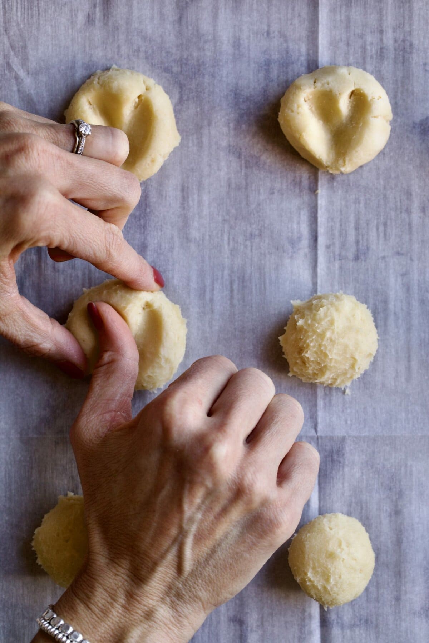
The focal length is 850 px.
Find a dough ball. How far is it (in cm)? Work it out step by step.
Pixel: (143, 325)
Opposite edges: (79, 297), (182, 356)
Apparent span = √((182 - 79)² + (356 - 297)²) = 119 px
Real span ≈ 5.3 cm
Depth = focal length × real span / apparent span = 850 × 5.3 / 119 = 37.9 cm
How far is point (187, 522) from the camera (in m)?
0.301
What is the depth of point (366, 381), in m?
0.396
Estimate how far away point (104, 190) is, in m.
0.325
